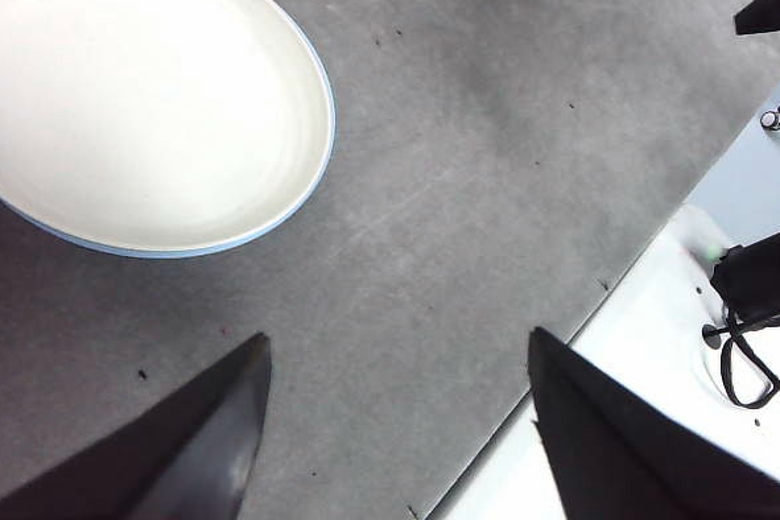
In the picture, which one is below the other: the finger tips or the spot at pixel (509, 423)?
the spot at pixel (509, 423)
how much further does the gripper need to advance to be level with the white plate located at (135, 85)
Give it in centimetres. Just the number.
21.4
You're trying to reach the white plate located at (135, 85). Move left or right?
left
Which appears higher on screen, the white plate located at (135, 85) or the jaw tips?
the white plate located at (135, 85)
